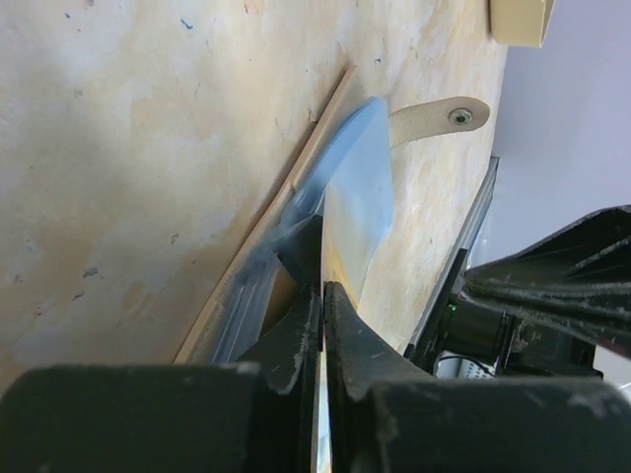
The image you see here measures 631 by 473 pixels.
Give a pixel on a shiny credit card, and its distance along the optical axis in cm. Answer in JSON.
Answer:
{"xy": [356, 198], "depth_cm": 16.8}

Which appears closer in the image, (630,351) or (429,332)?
(630,351)

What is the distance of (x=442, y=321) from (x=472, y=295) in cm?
28.0

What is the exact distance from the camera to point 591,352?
15.23 inches

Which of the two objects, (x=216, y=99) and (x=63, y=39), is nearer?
(x=63, y=39)

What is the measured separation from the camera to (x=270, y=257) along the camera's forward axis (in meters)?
0.132

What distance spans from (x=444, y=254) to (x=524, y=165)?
12.22 inches

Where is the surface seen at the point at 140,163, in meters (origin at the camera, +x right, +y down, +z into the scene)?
(-0.037, -0.015, 0.089)

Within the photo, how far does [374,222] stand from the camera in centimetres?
19.4

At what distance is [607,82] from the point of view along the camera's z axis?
0.535 m

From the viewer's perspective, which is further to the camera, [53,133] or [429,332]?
[429,332]

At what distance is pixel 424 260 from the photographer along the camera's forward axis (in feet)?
1.199

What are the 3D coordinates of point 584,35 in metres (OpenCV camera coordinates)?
(0.334, -0.249, 0.517)

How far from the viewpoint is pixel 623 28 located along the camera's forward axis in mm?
494

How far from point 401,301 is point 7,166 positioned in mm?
289

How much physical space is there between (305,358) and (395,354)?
0.059 feet

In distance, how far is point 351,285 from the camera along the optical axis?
184mm

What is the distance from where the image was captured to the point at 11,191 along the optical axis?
0.227 feet
